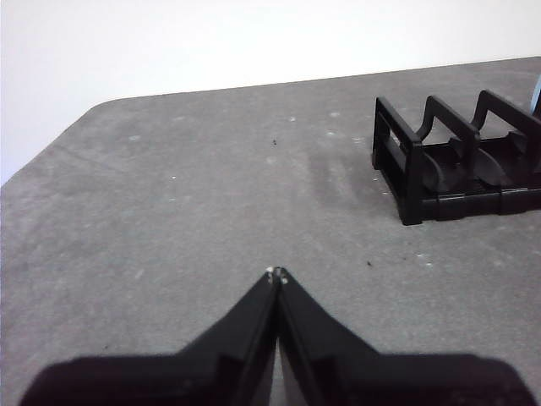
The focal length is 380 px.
(1) How far from the camera would you say pixel (238, 177) is (centimeters)? Format: JSON
Solution: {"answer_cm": 44.6}
(2) please estimate depth for pixel (412, 146)
I need it in centimeters. Format: JSON
Solution: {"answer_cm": 30.6}
(3) Need the closer of pixel (326, 392) and pixel (326, 319) to the camera. Format: JSON
Solution: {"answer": "pixel (326, 392)"}
(4) Depth check: is pixel (494, 86) in front of pixel (20, 112) from the camera's point of view? Format: JSON
Solution: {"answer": true}
